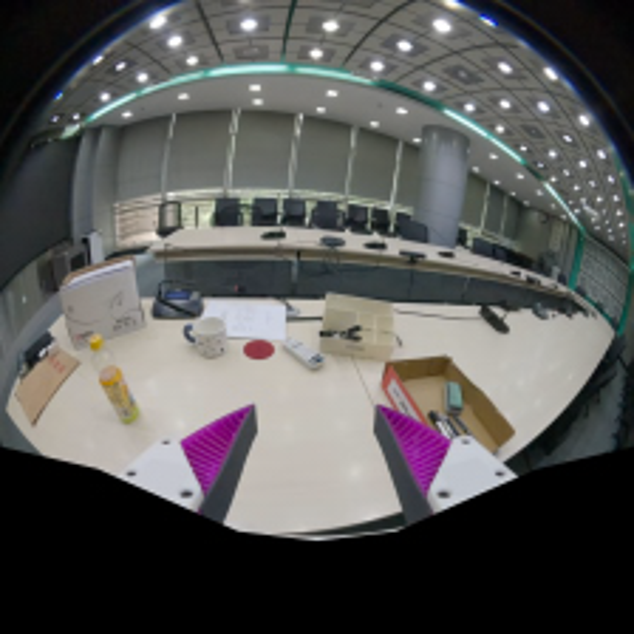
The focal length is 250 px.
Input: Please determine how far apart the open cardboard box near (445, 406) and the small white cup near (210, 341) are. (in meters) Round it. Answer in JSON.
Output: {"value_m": 0.6}
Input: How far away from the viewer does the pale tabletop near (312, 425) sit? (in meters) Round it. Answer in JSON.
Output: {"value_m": 0.5}
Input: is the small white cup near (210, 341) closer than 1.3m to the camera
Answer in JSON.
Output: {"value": true}
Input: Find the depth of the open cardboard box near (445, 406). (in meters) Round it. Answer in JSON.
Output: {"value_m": 0.5}
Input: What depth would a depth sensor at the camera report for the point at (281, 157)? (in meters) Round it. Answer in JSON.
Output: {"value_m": 4.4}
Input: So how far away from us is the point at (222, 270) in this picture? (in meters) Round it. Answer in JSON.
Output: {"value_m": 2.0}
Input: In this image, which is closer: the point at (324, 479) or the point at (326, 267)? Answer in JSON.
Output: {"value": "point at (324, 479)"}
